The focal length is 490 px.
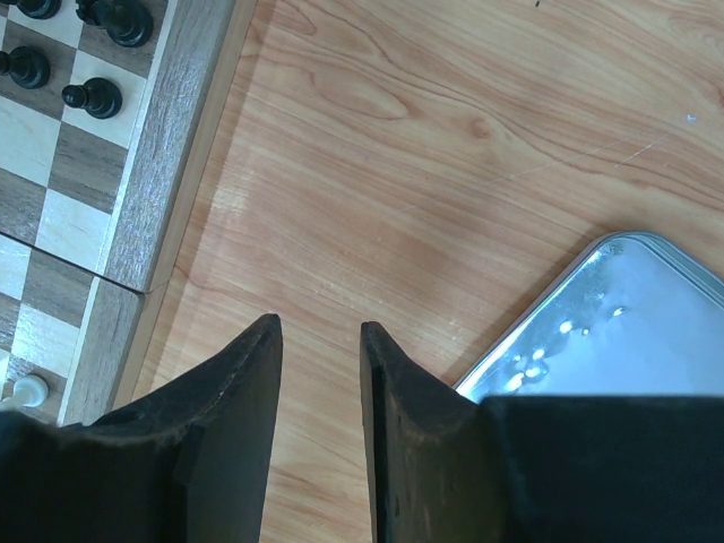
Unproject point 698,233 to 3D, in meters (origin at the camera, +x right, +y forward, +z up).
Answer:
(0.144, 0.214, 0.016)

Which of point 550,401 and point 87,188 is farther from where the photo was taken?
point 87,188

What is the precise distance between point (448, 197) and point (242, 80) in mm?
104

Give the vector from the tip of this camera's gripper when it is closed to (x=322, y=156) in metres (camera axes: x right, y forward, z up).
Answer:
(-0.004, 0.067, 0.068)

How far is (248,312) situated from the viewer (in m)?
0.240

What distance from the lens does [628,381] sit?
23.2 centimetres

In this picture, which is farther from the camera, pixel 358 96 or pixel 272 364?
pixel 358 96

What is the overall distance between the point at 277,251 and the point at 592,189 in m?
0.142

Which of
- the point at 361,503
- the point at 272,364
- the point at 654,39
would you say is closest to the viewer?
the point at 272,364

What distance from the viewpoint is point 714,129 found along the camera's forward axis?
202 mm

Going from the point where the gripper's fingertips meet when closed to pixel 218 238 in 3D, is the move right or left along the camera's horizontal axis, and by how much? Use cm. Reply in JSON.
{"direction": "left", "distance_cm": 5.5}

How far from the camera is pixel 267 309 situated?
0.239 m

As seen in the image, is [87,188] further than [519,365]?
No

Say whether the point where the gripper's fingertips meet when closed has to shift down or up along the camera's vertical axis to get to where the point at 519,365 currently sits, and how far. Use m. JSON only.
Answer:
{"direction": "down", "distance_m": 0.027}

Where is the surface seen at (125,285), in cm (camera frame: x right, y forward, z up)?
(-10.6, 21.2, -0.6)

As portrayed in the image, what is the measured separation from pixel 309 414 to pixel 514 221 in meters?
0.140

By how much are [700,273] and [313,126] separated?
180mm

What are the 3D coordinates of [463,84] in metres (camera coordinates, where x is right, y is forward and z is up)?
(0.042, 0.203, 0.078)

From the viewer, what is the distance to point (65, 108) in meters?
0.192

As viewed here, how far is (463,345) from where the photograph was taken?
0.236 m

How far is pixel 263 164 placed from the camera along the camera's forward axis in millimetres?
218

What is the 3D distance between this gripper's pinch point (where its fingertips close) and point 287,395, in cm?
11.5

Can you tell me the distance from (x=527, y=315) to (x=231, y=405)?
0.174 metres

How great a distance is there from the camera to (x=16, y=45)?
18.6 centimetres

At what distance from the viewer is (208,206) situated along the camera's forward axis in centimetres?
22.6

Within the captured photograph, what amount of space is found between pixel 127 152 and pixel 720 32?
23.9 centimetres

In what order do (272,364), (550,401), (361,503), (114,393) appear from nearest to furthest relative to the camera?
(550,401)
(272,364)
(114,393)
(361,503)
